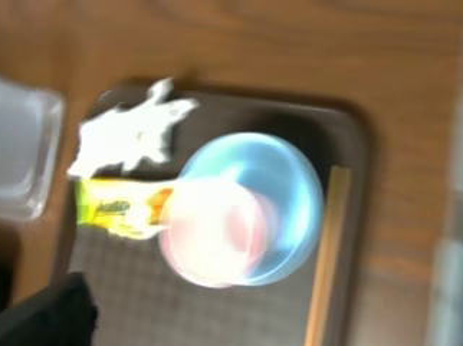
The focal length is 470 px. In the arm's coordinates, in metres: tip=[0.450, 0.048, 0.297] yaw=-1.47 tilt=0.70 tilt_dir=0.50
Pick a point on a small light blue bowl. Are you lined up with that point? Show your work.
Small light blue bowl: at (252, 158)
Going straight down, the gripper lands at: (403, 258)
Offset right in the picture ≈ -0.118 m
Offset up in the picture ≈ 0.080 m
Picture right, in the arm's axes = (cos(yaw), sin(yaw)) = (cos(-1.47), sin(-1.47)) = (0.101, -0.995)
Picture up, in the arm's axes = (-sin(yaw), cos(yaw)) = (0.995, 0.101)
Move = offset right × picture right + offset up × picture up = -0.118 × (0.101, -0.995) + 0.080 × (0.995, 0.101) = (0.068, 0.125) m
Goal = tip + move = (0.450, 0.048) + (0.068, 0.125) = (0.518, 0.173) m
Distance to move = √(0.068² + 0.125²) = 0.142 m
Lined up (within 0.02 m)? 0.142 ≥ 0.02, so no
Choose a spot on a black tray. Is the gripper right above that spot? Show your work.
Black tray: at (194, 342)
Going straight down, the gripper lands at: (403, 258)
Offset right in the picture ≈ -0.186 m
Offset up in the picture ≈ -0.078 m
Picture right, in the arm's axes = (cos(yaw), sin(yaw)) = (cos(-1.47), sin(-1.47)) = (0.101, -0.995)
Picture up, in the arm's axes = (-sin(yaw), cos(yaw)) = (0.995, 0.101)
Move = offset right × picture right + offset up × picture up = -0.186 × (0.101, -0.995) + (-0.078) × (0.995, 0.101) = (-0.096, 0.177) m
Goal = tip + move = (0.450, 0.048) + (-0.096, 0.177) = (0.354, 0.225) m
Distance to move = √((-0.096)² + 0.177²) = 0.201 m
Lined up (within 0.02 m)? 0.201 ≥ 0.02, so no
